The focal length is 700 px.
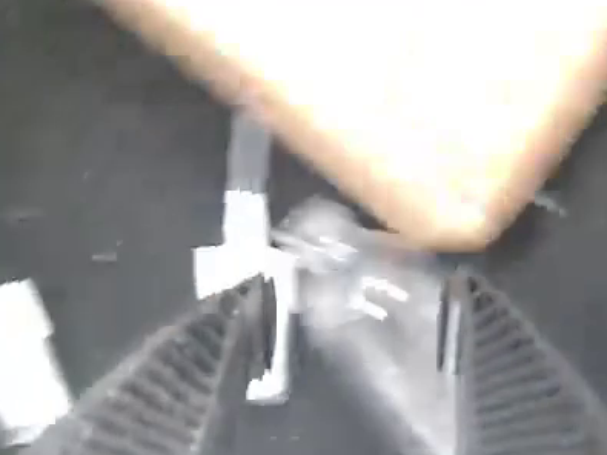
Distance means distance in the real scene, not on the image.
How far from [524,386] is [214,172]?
126mm

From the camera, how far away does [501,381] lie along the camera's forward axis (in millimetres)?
101

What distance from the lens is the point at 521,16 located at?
0.21 metres

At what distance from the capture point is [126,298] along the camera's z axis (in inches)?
7.99

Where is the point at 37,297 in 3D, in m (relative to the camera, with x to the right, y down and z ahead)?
(-0.075, 0.019, 0.201)

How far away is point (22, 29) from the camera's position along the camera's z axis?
0.658 feet

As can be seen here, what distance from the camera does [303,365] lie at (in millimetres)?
207

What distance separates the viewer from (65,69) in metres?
0.20

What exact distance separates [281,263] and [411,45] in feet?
0.25

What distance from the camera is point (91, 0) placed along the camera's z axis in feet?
0.67

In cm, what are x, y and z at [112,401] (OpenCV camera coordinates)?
(-2.6, 2.4, 9.9)

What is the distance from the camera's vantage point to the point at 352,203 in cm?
20.9

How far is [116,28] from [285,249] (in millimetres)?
81

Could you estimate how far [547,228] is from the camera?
0.21 metres

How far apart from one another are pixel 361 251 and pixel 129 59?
0.287 ft

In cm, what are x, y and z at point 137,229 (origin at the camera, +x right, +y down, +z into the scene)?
(-4.8, 0.1, 20.3)

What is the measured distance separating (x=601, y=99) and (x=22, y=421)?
195 millimetres

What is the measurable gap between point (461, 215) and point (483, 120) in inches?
2.35
